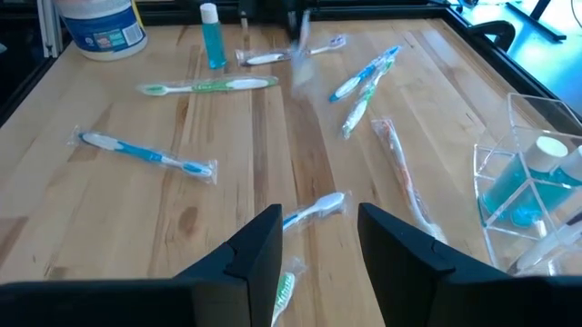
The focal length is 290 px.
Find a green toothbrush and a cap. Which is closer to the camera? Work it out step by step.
Green toothbrush: at (241, 82), depth ≈ 43.4 cm
Cap: at (546, 151), depth ≈ 23.0 cm
Comparison: 23.0 < 43.4
Answer: cap
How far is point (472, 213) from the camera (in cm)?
29.8
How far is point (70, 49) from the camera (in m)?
0.488
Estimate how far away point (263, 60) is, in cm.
48.2
